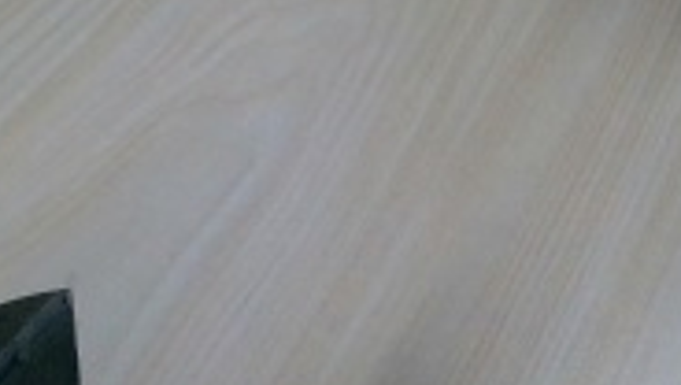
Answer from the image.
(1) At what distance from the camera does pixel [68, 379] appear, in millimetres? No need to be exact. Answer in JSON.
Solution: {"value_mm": 89}
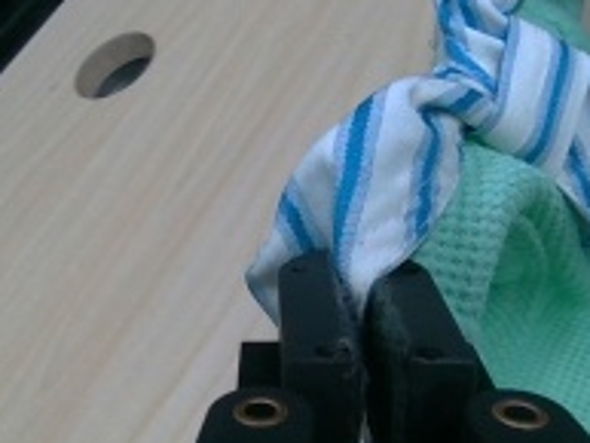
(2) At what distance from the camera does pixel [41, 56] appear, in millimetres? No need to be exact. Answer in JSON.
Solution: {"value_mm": 399}
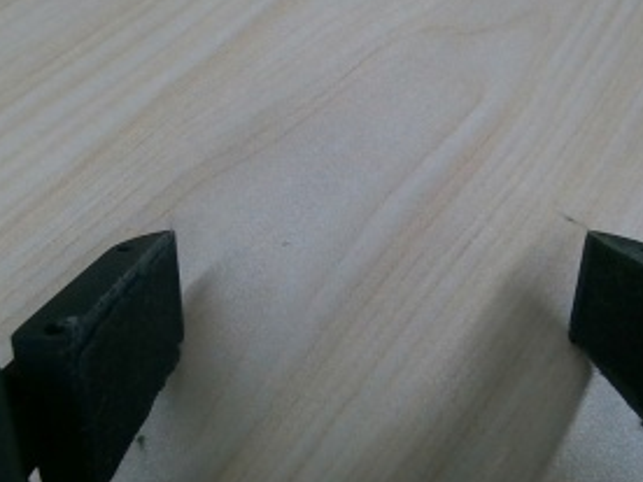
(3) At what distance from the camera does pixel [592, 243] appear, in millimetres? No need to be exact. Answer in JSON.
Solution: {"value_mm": 84}
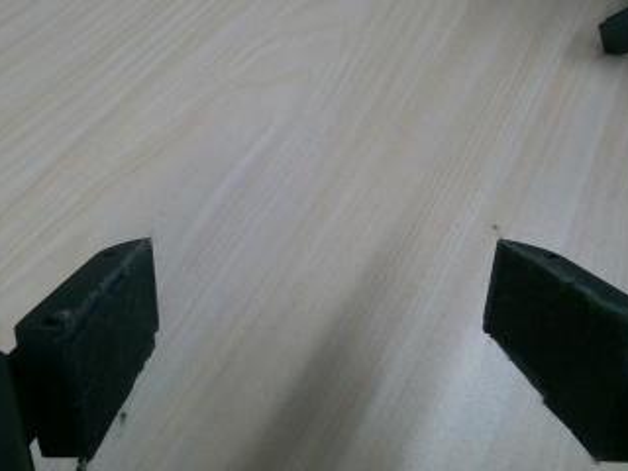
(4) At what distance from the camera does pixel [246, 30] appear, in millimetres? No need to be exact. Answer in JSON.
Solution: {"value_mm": 202}
